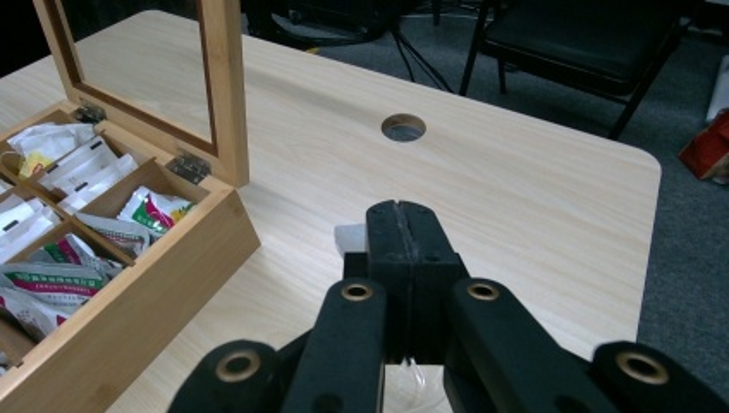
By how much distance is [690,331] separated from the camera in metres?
0.89

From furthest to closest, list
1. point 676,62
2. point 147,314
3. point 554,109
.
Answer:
point 676,62 > point 554,109 > point 147,314

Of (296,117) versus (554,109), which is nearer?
(296,117)

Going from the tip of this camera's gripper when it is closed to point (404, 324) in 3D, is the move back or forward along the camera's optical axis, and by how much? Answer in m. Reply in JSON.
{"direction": "back", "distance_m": 0.032}

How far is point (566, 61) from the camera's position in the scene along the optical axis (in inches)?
35.15

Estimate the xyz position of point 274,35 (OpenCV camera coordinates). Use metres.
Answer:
(-0.410, -0.783, 1.709)

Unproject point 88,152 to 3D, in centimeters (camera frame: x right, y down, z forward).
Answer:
(-22.9, -4.5, 30.8)

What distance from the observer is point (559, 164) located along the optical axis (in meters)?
0.37

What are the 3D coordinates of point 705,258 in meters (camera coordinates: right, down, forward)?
(0.930, 0.144, 1.008)

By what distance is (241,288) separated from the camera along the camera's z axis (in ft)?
0.99

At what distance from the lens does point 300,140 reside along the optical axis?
0.41m

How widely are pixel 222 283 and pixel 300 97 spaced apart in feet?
0.85

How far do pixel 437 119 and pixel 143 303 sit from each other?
13.16 inches

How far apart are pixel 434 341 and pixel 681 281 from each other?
47.92 inches

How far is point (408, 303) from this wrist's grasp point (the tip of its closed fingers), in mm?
35

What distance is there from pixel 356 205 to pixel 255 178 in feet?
0.36

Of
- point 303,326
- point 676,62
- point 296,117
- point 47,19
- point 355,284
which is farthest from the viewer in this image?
point 676,62

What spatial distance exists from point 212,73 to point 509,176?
0.913 feet

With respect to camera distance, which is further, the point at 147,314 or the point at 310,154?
the point at 310,154

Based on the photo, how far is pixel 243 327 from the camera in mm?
280

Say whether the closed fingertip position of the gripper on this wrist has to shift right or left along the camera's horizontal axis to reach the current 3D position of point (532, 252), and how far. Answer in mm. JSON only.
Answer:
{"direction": "right", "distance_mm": 132}

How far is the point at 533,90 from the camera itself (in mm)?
1472

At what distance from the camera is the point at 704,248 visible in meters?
1.03

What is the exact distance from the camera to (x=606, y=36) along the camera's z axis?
36.27 inches

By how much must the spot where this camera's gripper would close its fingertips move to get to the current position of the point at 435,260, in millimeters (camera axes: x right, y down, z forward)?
(7, 5, -32)

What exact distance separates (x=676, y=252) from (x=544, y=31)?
70.4cm

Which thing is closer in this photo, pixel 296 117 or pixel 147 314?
pixel 147 314
